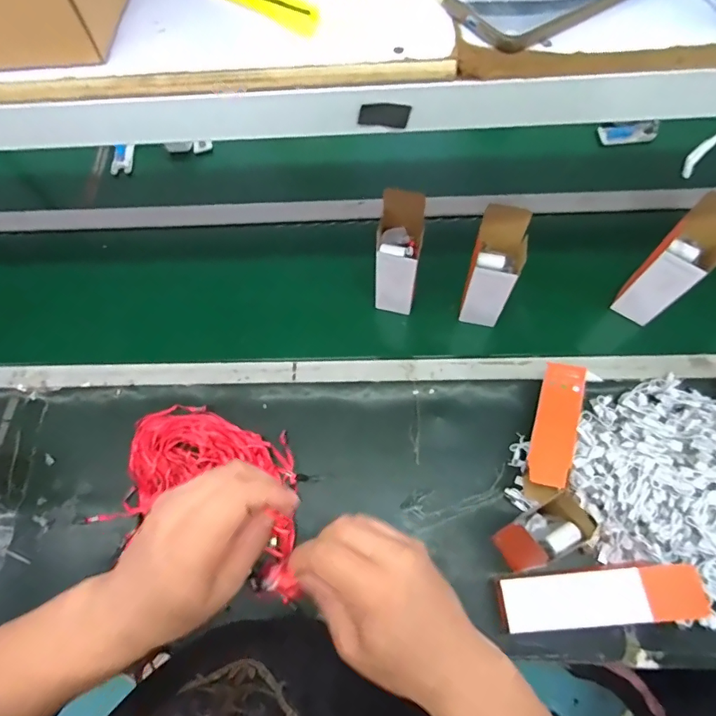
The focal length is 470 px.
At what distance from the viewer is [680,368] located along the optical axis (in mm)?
787

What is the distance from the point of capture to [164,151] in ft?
3.342

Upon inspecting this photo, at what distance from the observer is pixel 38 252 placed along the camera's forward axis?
1.052 meters

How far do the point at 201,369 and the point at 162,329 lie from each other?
0.865ft

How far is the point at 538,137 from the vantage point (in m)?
1.010

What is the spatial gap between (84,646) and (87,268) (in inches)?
38.43

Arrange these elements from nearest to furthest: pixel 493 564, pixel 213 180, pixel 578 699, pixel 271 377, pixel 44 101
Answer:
pixel 44 101, pixel 493 564, pixel 271 377, pixel 213 180, pixel 578 699

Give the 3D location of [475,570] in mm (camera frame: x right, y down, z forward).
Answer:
(175, 317, 704)

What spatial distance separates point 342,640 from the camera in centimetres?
30.5

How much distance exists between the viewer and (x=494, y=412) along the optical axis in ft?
2.538

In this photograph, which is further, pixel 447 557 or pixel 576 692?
pixel 576 692

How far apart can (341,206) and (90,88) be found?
2.123 ft

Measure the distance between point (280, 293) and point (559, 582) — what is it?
711 mm

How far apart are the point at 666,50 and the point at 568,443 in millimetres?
488

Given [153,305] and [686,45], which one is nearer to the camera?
[686,45]

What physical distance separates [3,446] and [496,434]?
843 mm

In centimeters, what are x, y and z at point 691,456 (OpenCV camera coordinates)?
(49.0, 14.5, 69.3)

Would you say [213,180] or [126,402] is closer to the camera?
[126,402]

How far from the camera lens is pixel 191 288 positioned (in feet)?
3.430

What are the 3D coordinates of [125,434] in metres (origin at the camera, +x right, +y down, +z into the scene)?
(-0.404, 0.132, 0.821)

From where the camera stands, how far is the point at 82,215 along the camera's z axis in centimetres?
101.8

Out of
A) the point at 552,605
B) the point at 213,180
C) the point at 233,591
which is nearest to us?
the point at 233,591

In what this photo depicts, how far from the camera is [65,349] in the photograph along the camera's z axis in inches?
44.94
